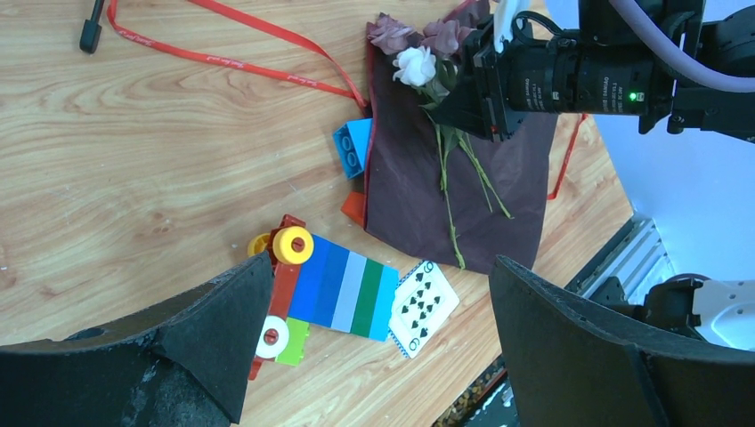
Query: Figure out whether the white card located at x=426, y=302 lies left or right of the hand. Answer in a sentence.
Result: The white card located at x=426, y=302 is positioned to the gripper's right.
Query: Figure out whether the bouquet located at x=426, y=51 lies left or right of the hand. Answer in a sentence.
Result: The bouquet located at x=426, y=51 is positioned to the gripper's right.
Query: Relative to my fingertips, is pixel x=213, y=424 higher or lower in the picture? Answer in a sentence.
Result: In the picture, pixel x=213, y=424 appears lower than the fingertips.
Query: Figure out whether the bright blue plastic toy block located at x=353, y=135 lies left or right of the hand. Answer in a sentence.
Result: The bright blue plastic toy block located at x=353, y=135 is positioned to the gripper's left.
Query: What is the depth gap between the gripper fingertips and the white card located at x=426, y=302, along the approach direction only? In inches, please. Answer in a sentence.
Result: Moving straight along its axis, the tool tip reaches the level of the white card located at x=426, y=302 after 4.0 in.
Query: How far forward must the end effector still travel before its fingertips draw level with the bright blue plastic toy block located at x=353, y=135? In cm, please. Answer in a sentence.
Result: The axial distance from the jaws to the bright blue plastic toy block located at x=353, y=135 is 19.9 cm.
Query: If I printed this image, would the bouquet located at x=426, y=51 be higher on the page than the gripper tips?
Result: Yes.
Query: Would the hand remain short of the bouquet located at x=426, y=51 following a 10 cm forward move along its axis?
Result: yes
